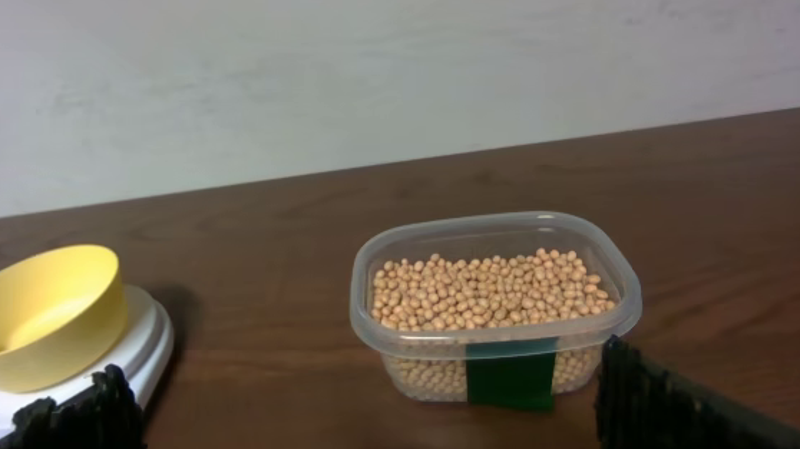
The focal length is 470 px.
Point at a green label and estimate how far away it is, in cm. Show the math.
Location: (508, 382)
Edge pixels: (468, 374), (552, 374)
Apparent span = 552 - 468 = 84 px
Real span ~ 4.4 cm
Distance from the camera = focal length * real span / apparent span = 470 * 4.4 / 84 = 24.6 cm
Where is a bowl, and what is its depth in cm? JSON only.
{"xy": [10, 355], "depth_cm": 27.1}
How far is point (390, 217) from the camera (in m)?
0.498
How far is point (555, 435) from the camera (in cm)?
26.0
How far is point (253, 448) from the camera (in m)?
0.284
